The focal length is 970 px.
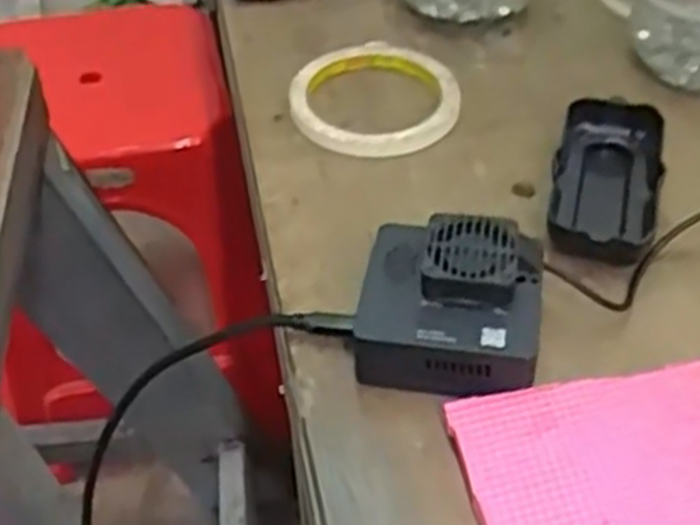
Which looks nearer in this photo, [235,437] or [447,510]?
[447,510]

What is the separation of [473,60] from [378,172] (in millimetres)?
117

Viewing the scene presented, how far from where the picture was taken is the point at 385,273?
43.3 cm

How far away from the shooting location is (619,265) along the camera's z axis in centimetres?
46.8

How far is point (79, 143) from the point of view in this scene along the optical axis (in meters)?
1.077

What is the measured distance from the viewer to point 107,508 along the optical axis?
3.847ft

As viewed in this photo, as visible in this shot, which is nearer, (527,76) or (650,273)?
(650,273)

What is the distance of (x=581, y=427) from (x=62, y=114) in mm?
805

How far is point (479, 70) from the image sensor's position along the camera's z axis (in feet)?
1.914

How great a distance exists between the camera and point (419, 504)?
1.240 ft

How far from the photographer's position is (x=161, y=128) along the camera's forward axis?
1.087m

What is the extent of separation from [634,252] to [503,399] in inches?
4.03

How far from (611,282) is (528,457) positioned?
0.386 ft

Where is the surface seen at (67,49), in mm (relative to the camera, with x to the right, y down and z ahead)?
(-293, -221, 1009)

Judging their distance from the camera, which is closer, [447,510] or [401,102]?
[447,510]

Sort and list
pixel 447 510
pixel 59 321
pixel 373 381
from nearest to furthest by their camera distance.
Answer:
pixel 447 510 → pixel 373 381 → pixel 59 321

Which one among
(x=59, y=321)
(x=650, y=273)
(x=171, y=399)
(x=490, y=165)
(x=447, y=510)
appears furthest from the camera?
(x=171, y=399)

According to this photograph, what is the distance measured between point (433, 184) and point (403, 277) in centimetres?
10.7

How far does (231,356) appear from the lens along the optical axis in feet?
3.706

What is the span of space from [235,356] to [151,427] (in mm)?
141

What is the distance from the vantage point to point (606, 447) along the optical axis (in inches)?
15.22

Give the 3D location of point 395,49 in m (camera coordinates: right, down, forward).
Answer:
(0.028, -0.130, 0.590)

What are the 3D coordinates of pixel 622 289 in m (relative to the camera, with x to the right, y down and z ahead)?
(0.130, 0.013, 0.462)
